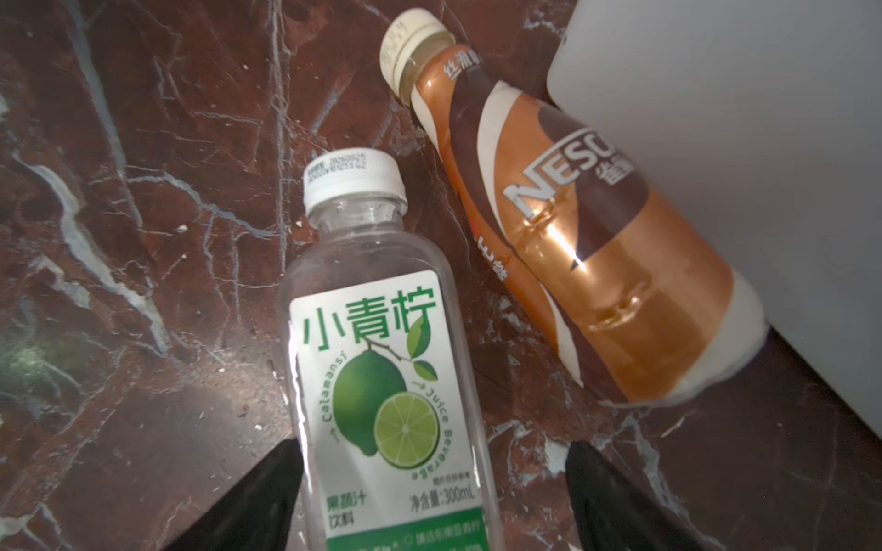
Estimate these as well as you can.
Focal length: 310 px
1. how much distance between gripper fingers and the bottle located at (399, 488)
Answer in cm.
1.9
